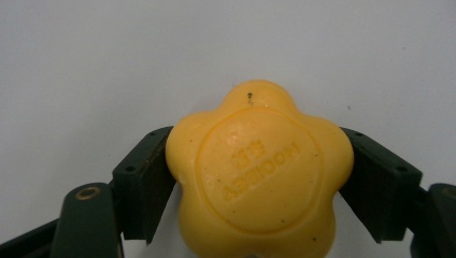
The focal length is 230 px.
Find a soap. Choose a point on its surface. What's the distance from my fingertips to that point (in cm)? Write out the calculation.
Where the fingertips would meet: pixel (248, 144), depth ≈ 11.4 cm
Soap: pixel (260, 157), depth ≈ 6.2 cm
Ahead = object depth - fingertip depth = 6.2 - 11.4 = -5.2 cm
Right of the fingertips ≈ -0.1 cm
Down from the fingertips ≈ 0.0 cm
Total distance = √(ahead² + right² + down²) = √((-5.2)² + (-0.1)² + 0.0²) = 5.2 cm
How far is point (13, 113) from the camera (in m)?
0.120
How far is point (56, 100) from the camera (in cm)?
12.0
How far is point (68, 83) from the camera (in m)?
0.123
